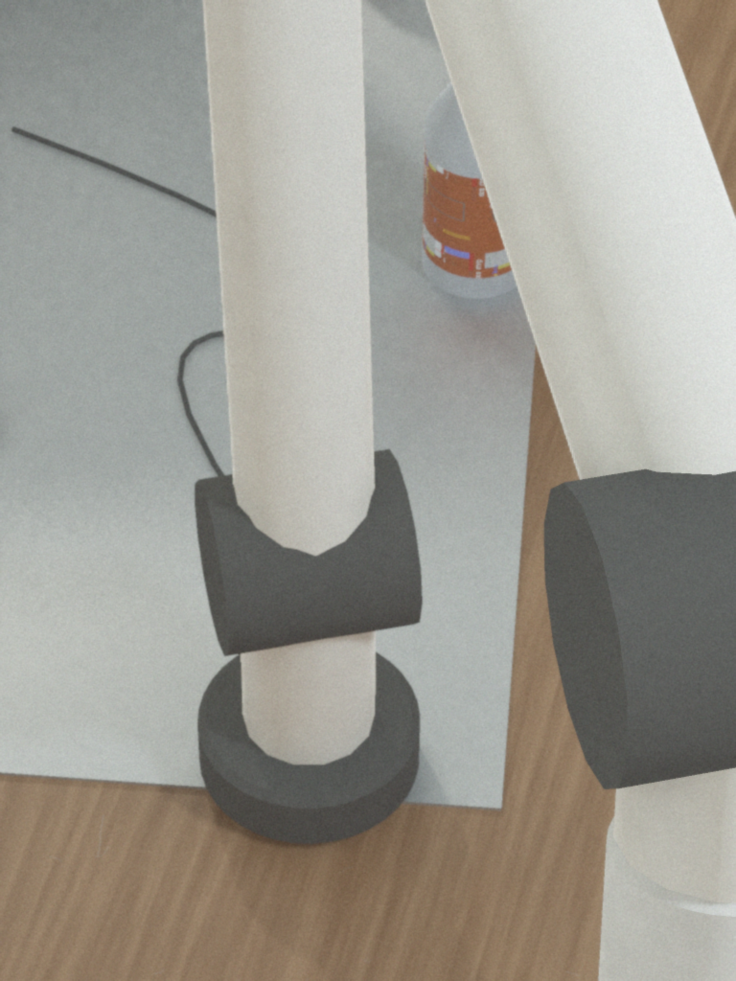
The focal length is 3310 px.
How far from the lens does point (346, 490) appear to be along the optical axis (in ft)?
4.637

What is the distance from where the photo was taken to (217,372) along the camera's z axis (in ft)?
5.754

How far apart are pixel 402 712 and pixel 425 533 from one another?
0.492 ft

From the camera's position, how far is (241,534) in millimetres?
1426

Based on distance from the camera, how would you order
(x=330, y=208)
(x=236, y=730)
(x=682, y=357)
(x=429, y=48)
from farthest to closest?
(x=429, y=48), (x=236, y=730), (x=330, y=208), (x=682, y=357)

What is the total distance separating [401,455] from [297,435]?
330 millimetres

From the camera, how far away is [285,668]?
1481 millimetres

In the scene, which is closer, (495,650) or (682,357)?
(682,357)

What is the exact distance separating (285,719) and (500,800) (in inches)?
4.74

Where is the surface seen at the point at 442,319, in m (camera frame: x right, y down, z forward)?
(0.040, -0.092, 1.782)

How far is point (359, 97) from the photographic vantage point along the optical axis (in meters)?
1.306

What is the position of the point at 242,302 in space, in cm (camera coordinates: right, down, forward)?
(-5.1, -7.7, 135.0)

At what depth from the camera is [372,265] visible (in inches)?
71.28

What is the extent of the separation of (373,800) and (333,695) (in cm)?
6.2

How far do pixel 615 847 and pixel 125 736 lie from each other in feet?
2.401

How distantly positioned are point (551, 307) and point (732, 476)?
0.075 m

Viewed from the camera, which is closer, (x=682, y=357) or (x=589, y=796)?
(x=682, y=357)

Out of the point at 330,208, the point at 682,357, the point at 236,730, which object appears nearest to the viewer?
the point at 682,357

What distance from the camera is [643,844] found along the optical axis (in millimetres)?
860

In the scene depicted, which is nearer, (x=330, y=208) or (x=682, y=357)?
(x=682, y=357)

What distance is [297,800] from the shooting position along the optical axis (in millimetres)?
1517

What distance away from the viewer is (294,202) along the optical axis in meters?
1.309

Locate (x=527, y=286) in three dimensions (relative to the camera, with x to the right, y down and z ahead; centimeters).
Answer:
(4.2, -5.4, 88.1)
